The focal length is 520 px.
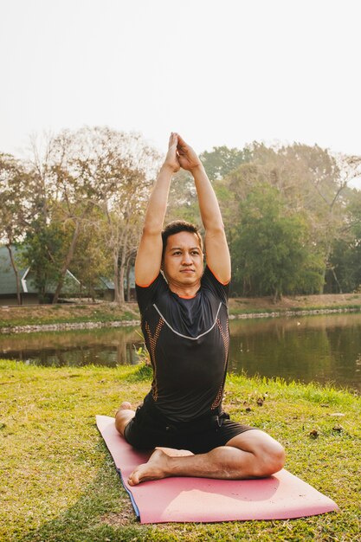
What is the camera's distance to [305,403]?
6309mm

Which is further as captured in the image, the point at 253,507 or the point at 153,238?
the point at 153,238

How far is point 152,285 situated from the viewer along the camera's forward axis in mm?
3680

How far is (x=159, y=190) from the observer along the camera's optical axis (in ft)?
12.2

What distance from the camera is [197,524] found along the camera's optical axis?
2822 millimetres

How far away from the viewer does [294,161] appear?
47188mm

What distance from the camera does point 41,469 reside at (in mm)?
3730

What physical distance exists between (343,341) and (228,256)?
14.7 m

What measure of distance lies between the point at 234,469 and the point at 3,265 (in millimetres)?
35821

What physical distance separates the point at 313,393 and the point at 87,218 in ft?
86.5

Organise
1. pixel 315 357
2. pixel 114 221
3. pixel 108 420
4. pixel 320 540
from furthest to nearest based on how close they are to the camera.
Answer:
pixel 114 221 → pixel 315 357 → pixel 108 420 → pixel 320 540

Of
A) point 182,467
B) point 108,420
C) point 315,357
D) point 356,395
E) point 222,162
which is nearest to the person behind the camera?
point 182,467

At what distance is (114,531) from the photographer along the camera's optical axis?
8.88 feet

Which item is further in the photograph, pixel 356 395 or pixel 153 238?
pixel 356 395

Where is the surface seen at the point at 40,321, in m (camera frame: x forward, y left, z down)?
(27.81, 7.45, 2.69)

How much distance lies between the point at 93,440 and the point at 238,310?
31.6 m

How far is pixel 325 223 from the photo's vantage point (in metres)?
42.5

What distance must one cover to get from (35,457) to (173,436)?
45.5 inches

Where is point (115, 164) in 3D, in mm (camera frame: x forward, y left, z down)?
(30469, 3781, -6175)

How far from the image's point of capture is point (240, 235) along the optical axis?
39844 millimetres

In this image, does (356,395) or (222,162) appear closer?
(356,395)

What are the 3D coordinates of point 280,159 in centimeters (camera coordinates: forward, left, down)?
(4500, -864, -957)

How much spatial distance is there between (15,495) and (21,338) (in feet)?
65.0
